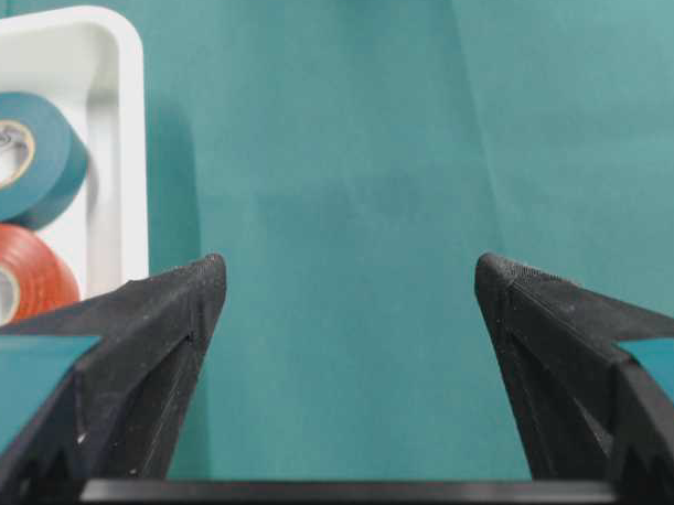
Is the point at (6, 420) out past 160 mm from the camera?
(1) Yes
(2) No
2

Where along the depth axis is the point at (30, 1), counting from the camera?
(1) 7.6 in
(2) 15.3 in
2

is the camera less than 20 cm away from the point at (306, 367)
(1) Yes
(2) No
2

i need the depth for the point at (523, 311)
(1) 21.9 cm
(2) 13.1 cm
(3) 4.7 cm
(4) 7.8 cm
2

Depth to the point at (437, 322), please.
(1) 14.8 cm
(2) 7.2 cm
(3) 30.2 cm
3

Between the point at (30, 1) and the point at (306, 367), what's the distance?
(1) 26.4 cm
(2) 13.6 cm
1

